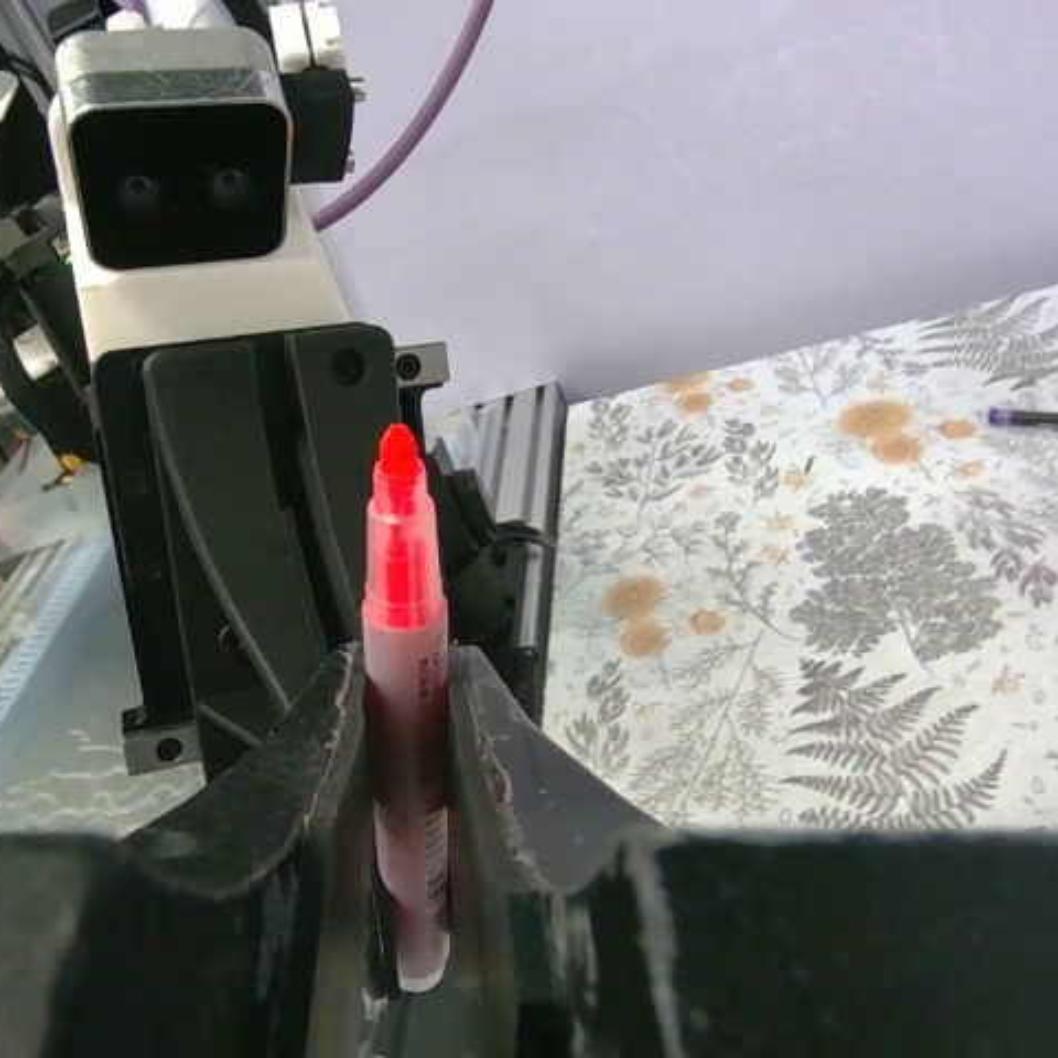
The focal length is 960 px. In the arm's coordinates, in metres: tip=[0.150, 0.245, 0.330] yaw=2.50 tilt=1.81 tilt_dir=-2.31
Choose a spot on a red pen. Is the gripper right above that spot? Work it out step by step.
Red pen: at (404, 600)
Where the gripper would land: below the image
Offset right in the image ≈ 0.009 m
Offset up in the image ≈ -0.021 m (measured parallel to the ground, though from here the point appears above the landing spot)
Image right, in the arm's axes = (cos(yaw), sin(yaw)) = (cos(2.50), sin(2.50)) = (-0.801, 0.598)
Image up, in the arm's axes = (-sin(yaw), cos(yaw)) = (-0.598, -0.801)
Move = offset right × image right + offset up × image up = 0.009 × (-0.801, 0.598) + (-0.021) × (-0.598, -0.801) = (0.005, 0.022) m
New position = tip + move = (0.150, 0.245) + (0.005, 0.022) = (0.155, 0.267) m
Length of the move = √(0.005² + 0.022²) = 0.023 m
Lined up (within 0.02 m)? 0.023 ≥ 0.02, so no
